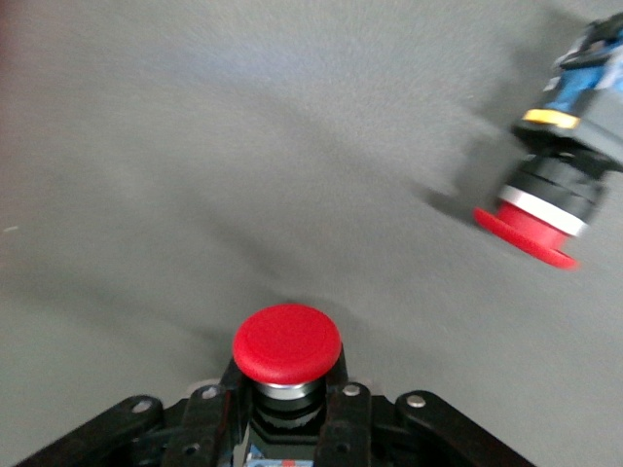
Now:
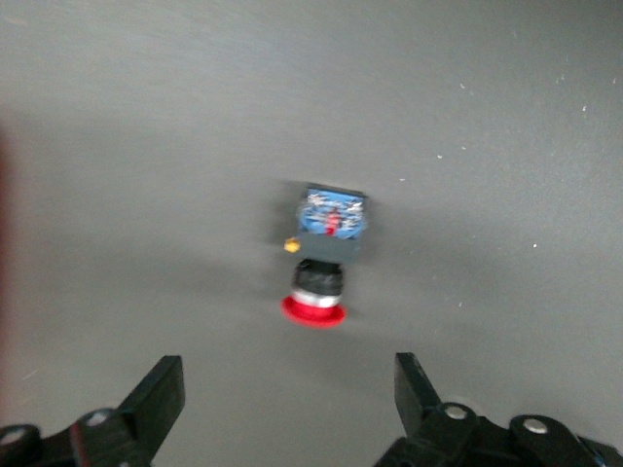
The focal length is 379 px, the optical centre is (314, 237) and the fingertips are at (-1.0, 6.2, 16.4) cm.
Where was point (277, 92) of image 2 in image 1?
out of view
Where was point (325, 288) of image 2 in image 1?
[569, 202]
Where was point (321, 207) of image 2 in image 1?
out of view
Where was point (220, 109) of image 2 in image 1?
out of view
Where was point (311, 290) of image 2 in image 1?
[546, 196]
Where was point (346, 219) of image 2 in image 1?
out of view
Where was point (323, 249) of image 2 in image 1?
[614, 128]
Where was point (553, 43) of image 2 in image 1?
out of view
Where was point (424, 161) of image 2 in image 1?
out of view
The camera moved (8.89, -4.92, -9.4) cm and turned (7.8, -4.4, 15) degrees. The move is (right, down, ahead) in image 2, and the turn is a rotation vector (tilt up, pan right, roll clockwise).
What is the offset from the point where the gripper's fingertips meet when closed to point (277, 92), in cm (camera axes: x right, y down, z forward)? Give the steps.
In image 1: out of view, so can't triangulate
Depth: about 21.1 cm
Right of the camera = (x - centre x) * depth / focal length = (277 - 314) * 21.1 / 379 = -2.1 cm
Down from the camera = (y - centre y) * depth / focal length = (92 - 237) * 21.1 / 379 = -8.1 cm
From the fingertips = (right, down, depth) - fingertips = (-2.1, -8.1, 21.1) - (-1.0, 6.2, 16.4) = (-1.1, -14.3, 4.7) cm
Between the fingers? no
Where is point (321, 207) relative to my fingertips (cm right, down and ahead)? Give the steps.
In image 1: out of view, so can't triangulate
Depth: about 20.5 cm
Right of the camera = (x - centre x) * depth / focal length = (321 - 314) * 20.5 / 379 = 0.4 cm
Down from the camera = (y - centre y) * depth / focal length = (207 - 237) * 20.5 / 379 = -1.6 cm
From the fingertips = (right, down, depth) - fingertips = (0.4, -1.6, 20.5) - (-1.0, 6.2, 16.4) = (1.4, -7.8, 4.1) cm
Between the fingers? no
